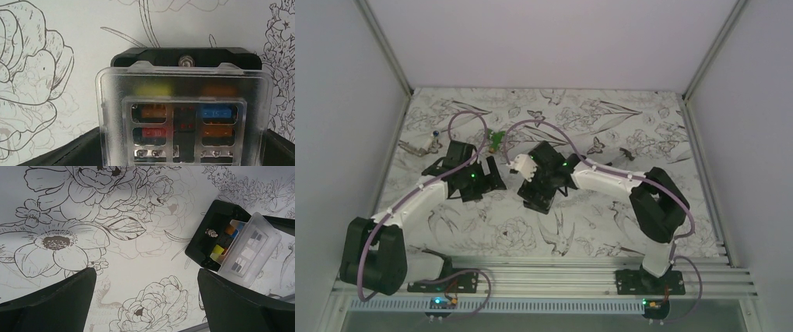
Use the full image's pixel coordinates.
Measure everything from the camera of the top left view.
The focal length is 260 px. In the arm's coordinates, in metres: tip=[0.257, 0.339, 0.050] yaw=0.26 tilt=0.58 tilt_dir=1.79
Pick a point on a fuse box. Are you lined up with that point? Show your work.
Fuse box: at (184, 56)
Where the gripper would land: (176, 133)
Offset right in the image ≈ 0.005 m
Offset up in the image ≈ 0.041 m
Image right, in the arm's axes = (cos(yaw), sin(yaw)) = (cos(0.26), sin(0.26)) = (0.966, 0.257)
Image up, in the arm's axes = (-sin(yaw), cos(yaw)) = (-0.257, 0.966)
Move = offset right · image right + offset up · image up = 0.005 · (0.966, 0.257) + 0.041 · (-0.257, 0.966) = (-0.006, 0.041) m
Goal = tip + move = (0.257, 0.339) + (-0.006, 0.041) = (0.251, 0.380) m
Length of the move = √((-0.006)² + 0.041²) = 0.041 m
Lined up (within 0.02 m)? 0.041 ≥ 0.02, so no
